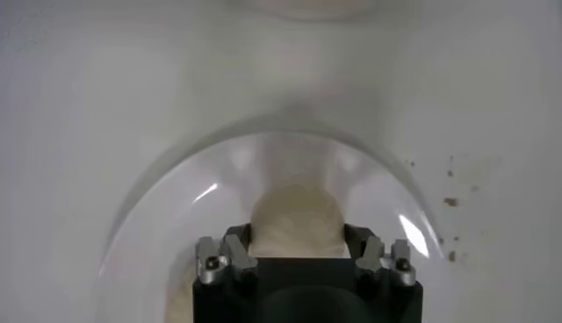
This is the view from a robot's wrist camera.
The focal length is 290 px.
farther from lens, pixel (460,216) or pixel (183,305): Pixel (460,216)
more distant: pixel (440,285) or pixel (63,247): Pixel (440,285)
range to pixel (439,250): 32.8 centimeters
depth reading for pixel (300,280): 14.5 centimeters
estimated 3D distance, pixel (460,216) to pixel (183,305): 31.7 centimeters
